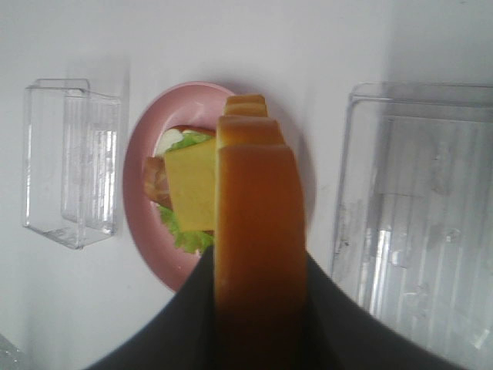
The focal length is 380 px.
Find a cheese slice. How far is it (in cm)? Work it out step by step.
Location: (190, 165)
Edge pixels: (189, 146), (189, 230)
Size in the image = 230 - 146 = 84 px
True size ≈ 7.8 cm
Distance from the camera = focal length · true size / size in the image = 380 · 7.8 / 84 = 35.3 cm
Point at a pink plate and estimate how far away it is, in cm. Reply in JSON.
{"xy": [190, 103], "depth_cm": 38.3}
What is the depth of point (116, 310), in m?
0.479
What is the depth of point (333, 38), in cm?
31.3
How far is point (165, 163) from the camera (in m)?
0.377
